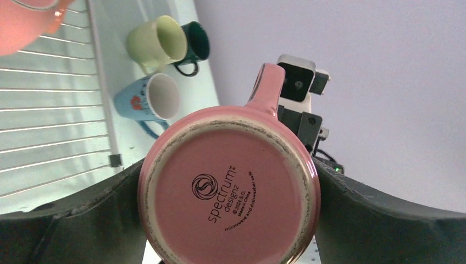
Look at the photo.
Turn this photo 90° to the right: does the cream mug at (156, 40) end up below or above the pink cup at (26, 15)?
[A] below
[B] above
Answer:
A
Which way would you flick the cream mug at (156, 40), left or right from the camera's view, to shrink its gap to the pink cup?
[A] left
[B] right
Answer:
A
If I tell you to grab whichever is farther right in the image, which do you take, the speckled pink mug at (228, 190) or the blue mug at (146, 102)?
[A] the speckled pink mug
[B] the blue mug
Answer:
A
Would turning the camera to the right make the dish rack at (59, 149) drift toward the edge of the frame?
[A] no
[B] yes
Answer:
B
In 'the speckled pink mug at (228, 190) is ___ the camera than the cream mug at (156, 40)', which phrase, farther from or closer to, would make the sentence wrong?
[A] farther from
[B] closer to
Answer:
A
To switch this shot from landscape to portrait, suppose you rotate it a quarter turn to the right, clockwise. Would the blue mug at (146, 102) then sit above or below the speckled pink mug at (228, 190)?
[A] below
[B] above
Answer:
B
